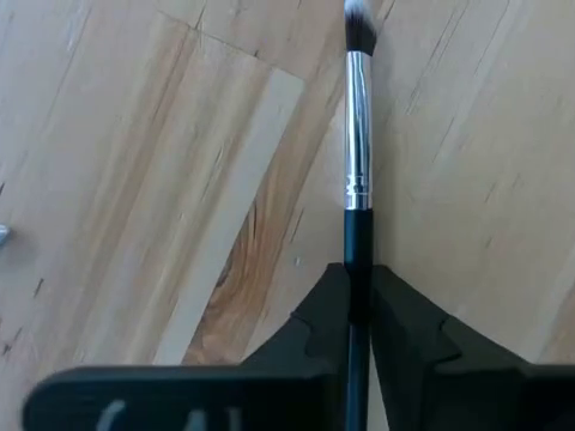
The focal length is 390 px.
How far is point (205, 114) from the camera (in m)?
0.089
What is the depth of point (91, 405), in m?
0.035
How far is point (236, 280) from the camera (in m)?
0.095
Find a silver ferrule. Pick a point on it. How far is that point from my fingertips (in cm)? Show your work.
Where the fingertips would meet: pixel (363, 287), depth ≈ 11.0 cm
Silver ferrule: pixel (357, 59), depth ≈ 8.7 cm
Ahead = object depth - fingertip depth = 8.7 - 11.0 = -2.3 cm
Right of the fingertips ≈ -0.3 cm
Down from the fingertips ≈ -5.5 cm
Straight-line distance = √(ahead² + right² + down²) = √((-2.3)² + (-0.3)² + (-5.5)²) = 6.0 cm
